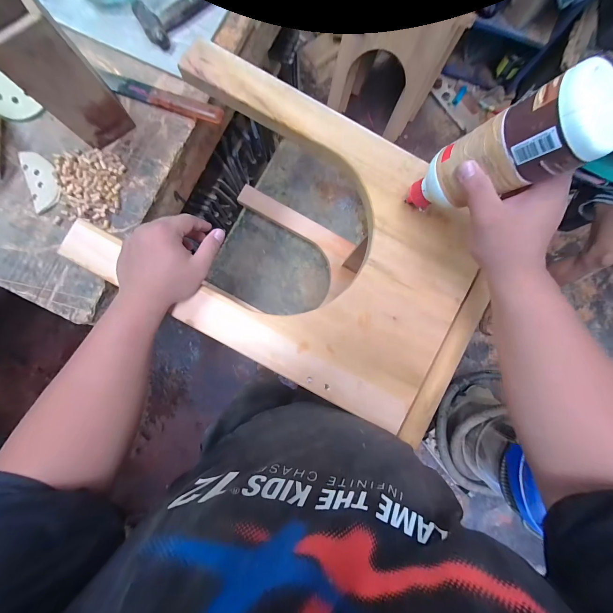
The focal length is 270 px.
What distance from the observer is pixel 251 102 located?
39.3 centimetres

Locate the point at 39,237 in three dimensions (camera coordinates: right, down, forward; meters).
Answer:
(-0.485, -0.125, 0.487)

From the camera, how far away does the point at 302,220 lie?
0.808m

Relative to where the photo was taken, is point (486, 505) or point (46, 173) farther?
point (486, 505)

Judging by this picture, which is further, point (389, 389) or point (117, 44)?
point (117, 44)

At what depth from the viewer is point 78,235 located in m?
0.369

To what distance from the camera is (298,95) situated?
394 millimetres

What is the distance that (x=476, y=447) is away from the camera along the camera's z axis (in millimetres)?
1005

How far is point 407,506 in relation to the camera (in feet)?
0.747

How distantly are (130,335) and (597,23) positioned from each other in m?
1.758

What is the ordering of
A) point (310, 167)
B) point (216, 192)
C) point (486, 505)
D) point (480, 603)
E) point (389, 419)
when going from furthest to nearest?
point (486, 505)
point (310, 167)
point (216, 192)
point (389, 419)
point (480, 603)

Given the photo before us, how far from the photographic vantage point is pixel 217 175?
726mm

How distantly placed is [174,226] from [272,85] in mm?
259

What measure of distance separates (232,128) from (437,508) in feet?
2.953

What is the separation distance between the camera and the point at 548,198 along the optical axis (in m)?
0.260

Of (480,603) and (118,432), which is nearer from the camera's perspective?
(480,603)

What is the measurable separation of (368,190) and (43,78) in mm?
477

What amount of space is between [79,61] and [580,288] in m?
1.913

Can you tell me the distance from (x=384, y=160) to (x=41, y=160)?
61.3 cm

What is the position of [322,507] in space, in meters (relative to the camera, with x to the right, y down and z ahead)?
(0.012, 0.158, 0.211)

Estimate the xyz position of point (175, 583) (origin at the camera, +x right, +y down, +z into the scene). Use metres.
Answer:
(-0.074, 0.156, 0.151)

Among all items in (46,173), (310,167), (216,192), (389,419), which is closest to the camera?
(389,419)

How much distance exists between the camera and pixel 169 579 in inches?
6.01
